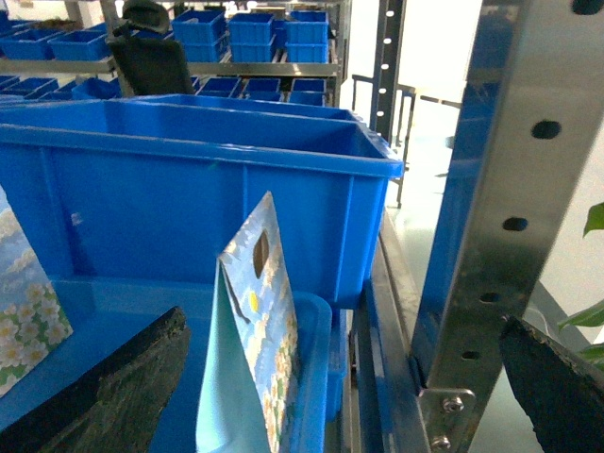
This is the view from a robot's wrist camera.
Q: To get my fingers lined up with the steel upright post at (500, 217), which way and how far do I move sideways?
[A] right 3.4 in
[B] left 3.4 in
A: A
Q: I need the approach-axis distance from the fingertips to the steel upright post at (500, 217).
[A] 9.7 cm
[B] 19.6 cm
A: A
